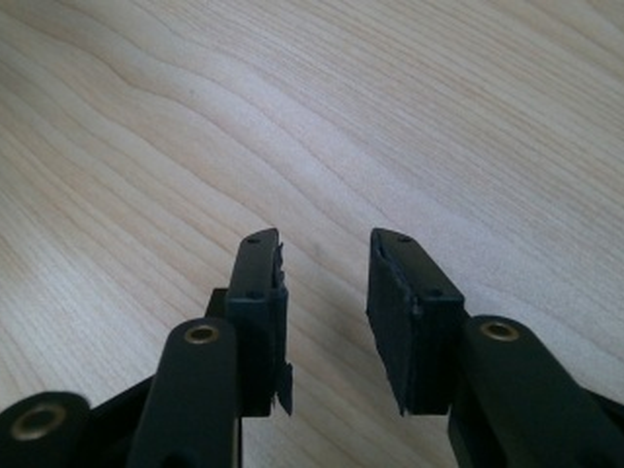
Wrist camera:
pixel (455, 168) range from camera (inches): 6
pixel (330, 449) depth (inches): 5
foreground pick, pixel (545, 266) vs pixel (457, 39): pixel (545, 266)
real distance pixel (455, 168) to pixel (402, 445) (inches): 3
